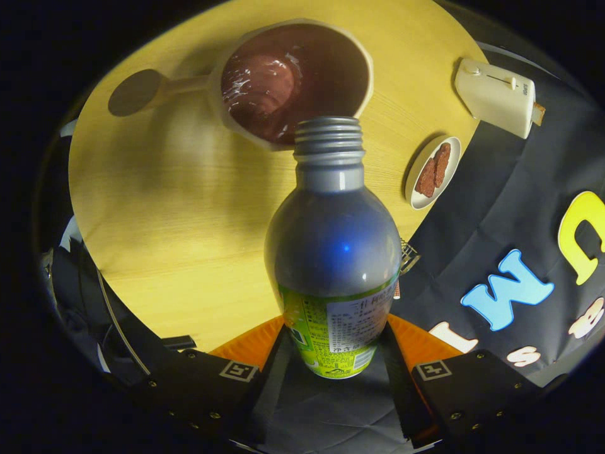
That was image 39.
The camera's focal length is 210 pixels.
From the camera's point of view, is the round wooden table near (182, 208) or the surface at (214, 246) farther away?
surface at (214, 246)

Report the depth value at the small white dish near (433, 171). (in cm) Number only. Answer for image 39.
38.2

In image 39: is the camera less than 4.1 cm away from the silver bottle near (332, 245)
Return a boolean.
false

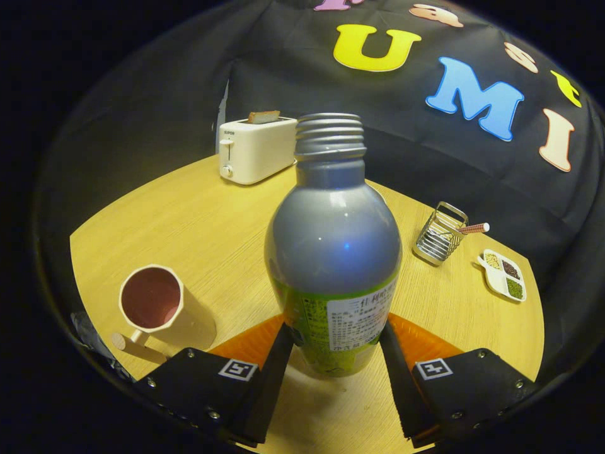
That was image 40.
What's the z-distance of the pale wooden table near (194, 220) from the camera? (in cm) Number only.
42.7

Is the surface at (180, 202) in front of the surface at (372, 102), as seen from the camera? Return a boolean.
true

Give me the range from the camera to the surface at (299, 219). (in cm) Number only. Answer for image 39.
7.7

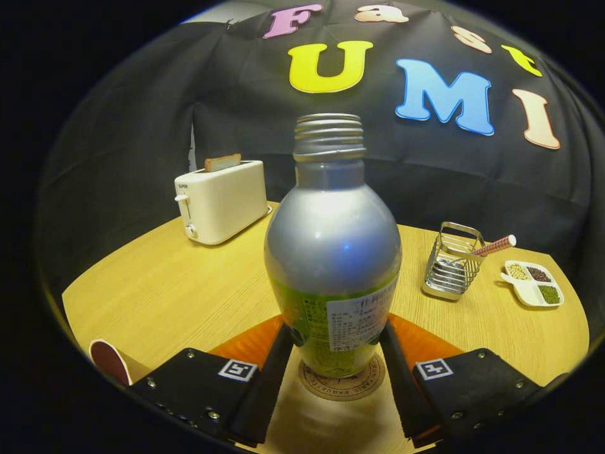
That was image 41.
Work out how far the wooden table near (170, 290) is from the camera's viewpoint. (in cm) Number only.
32.7

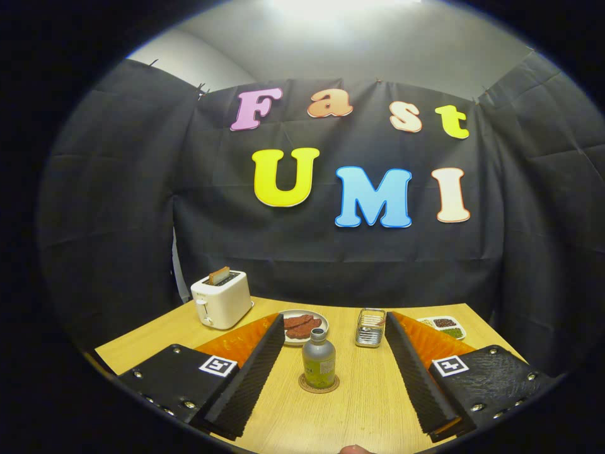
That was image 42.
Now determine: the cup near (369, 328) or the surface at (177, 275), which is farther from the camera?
surface at (177, 275)

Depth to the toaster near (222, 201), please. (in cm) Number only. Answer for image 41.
43.6

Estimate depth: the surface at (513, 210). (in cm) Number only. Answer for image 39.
43.3

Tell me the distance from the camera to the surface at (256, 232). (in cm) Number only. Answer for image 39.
28.9

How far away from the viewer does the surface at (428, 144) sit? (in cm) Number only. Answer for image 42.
78.9

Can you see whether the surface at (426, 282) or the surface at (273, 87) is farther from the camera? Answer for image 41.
surface at (273, 87)

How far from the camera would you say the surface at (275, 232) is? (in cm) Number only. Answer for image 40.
8.2

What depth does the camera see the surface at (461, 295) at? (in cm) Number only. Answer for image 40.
27.7

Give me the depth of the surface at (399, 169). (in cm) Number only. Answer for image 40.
67.3

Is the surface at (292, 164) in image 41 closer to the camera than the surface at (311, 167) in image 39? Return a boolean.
false

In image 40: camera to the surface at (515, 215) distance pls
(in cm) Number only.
44.3

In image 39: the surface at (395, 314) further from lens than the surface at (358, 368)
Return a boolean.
true

